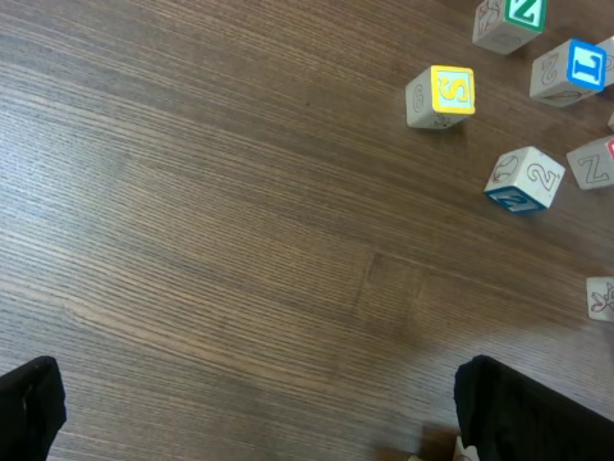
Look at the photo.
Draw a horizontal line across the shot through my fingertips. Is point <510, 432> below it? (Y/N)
Y.
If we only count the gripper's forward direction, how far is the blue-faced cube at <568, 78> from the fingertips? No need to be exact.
22 cm along the approach axis.
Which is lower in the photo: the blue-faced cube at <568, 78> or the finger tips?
In the photo, the finger tips appear lower than the blue-faced cube at <568, 78>.
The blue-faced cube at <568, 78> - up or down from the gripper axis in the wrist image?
The gripper should go up.
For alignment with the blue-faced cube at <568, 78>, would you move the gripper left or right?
Confirmed: right.
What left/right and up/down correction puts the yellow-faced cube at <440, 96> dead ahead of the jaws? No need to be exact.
11 cm right and 4 cm up to line up with the yellow-faced cube at <440, 96>.
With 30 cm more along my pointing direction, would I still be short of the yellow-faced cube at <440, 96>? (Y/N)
N.
